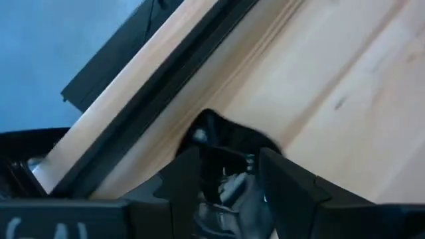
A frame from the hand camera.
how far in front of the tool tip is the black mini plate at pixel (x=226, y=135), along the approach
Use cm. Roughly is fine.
5

